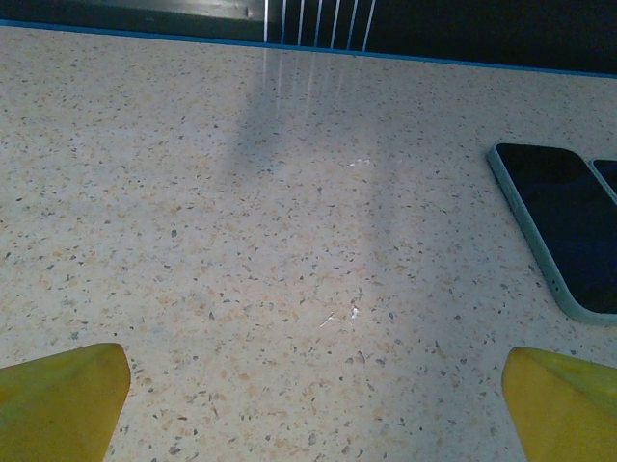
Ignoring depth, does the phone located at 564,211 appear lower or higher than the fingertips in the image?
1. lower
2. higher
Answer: 2.
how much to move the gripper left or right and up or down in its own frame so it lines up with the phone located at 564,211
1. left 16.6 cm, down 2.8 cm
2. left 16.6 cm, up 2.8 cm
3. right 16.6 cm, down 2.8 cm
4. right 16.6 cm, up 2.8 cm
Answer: 3.
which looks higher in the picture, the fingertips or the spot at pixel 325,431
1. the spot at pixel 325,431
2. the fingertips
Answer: 2.
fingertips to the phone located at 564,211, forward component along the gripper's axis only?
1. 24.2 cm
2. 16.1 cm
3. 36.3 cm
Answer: 2.
